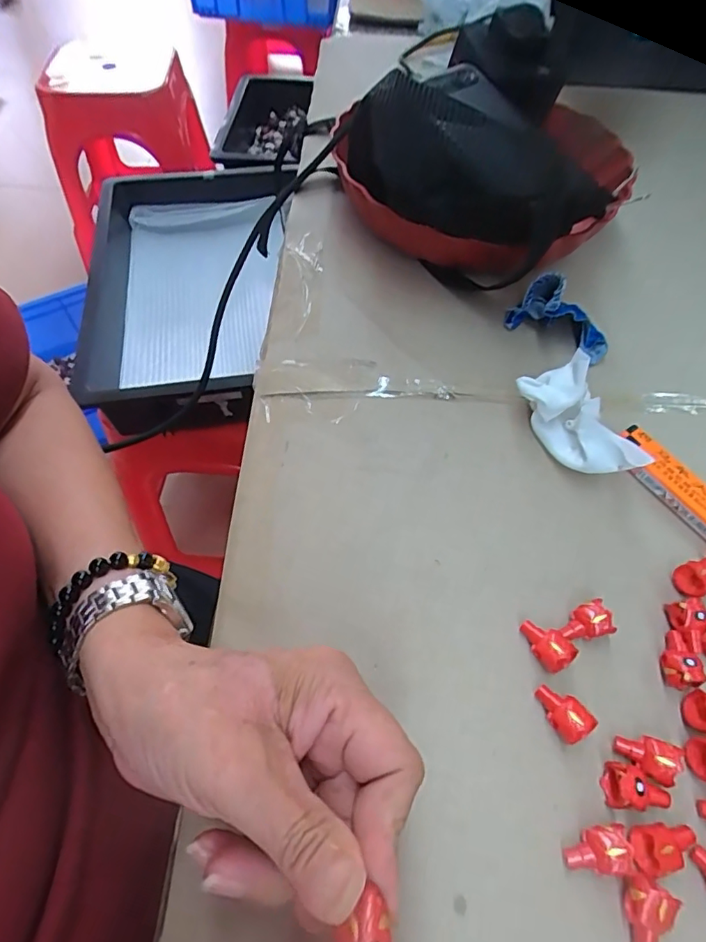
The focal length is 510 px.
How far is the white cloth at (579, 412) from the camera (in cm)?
29.4
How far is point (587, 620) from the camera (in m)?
0.243
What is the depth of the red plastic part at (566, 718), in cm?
23.2
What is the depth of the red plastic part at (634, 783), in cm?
21.6
